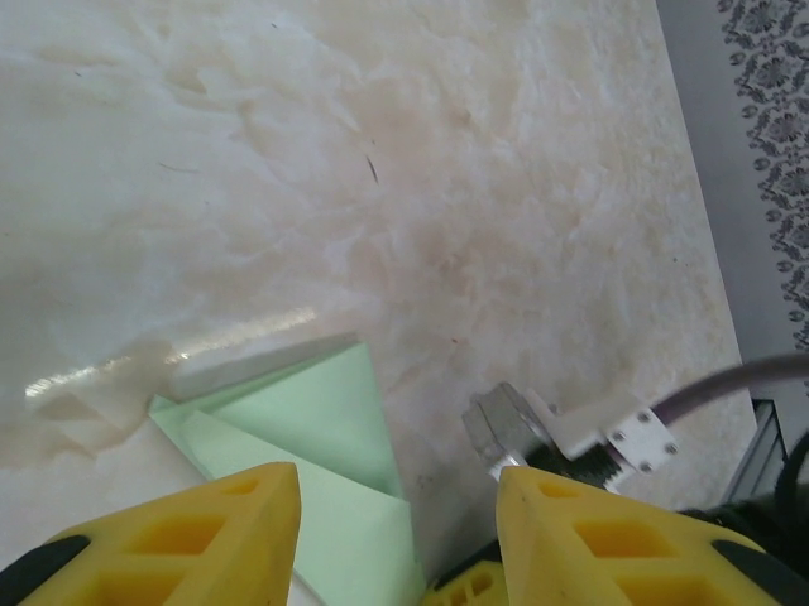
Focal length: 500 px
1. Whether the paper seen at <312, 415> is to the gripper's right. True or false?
false
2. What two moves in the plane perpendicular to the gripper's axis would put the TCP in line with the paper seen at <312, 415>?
Move 0.033 metres to the left and 0.049 metres down.
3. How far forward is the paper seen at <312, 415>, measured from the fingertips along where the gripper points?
I'd say 0.083 metres.
